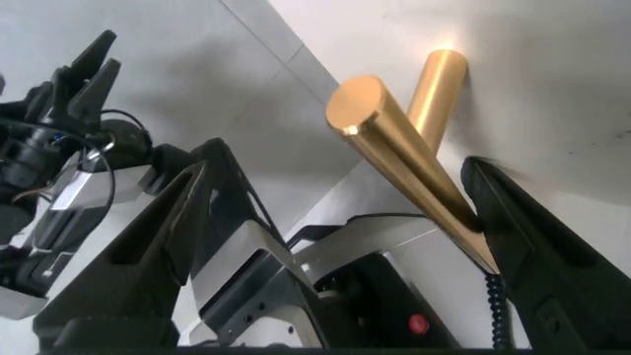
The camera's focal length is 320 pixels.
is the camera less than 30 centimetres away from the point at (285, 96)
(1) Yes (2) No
2
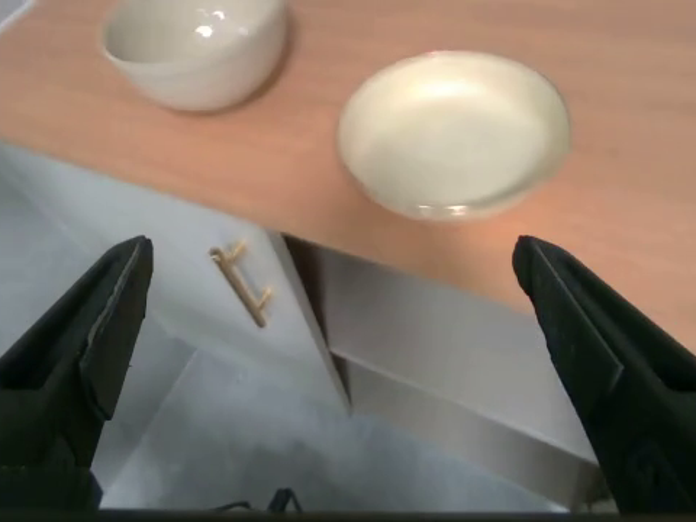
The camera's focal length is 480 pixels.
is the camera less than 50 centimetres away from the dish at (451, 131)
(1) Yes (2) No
1
